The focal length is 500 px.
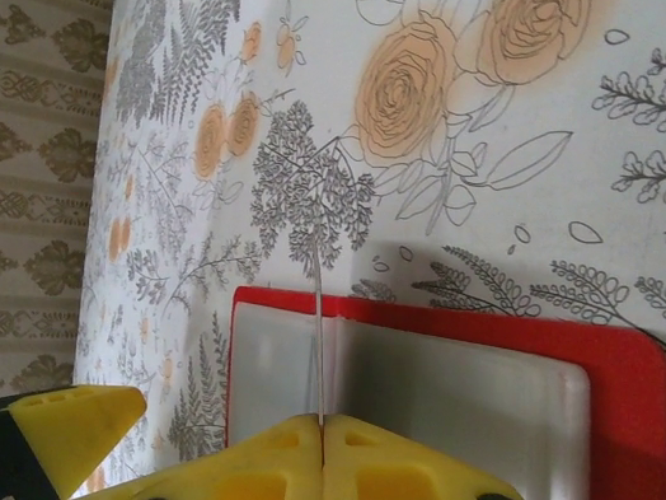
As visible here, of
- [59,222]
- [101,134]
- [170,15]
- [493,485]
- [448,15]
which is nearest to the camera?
[493,485]

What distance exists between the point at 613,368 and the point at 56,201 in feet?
2.14

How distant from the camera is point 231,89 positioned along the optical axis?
0.800 feet

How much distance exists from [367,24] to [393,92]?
0.03 meters

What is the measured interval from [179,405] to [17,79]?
518mm

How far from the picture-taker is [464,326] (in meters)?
0.11

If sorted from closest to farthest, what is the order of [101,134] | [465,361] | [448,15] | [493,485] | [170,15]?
[493,485] < [465,361] < [448,15] < [170,15] < [101,134]

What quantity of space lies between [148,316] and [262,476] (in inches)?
10.88

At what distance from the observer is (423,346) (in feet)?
0.38

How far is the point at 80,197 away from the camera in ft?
2.02

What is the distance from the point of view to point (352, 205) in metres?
0.15

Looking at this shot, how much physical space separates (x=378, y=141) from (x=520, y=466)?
0.09m

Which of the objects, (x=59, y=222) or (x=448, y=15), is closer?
(x=448, y=15)

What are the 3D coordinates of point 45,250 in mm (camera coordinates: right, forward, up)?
(-353, 593, 0)

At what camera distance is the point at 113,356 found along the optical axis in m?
0.39

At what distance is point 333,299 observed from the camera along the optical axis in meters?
0.15

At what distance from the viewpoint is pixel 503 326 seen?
0.10m

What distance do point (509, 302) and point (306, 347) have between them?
2.59 inches

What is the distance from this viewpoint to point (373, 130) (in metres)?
0.15

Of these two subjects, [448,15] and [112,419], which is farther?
[112,419]

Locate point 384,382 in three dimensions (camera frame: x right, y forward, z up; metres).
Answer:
(0.013, 0.127, -0.034)

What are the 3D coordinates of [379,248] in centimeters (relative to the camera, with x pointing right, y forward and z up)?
(1.3, 14.2, 0.0)

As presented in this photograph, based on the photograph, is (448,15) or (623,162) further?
(448,15)
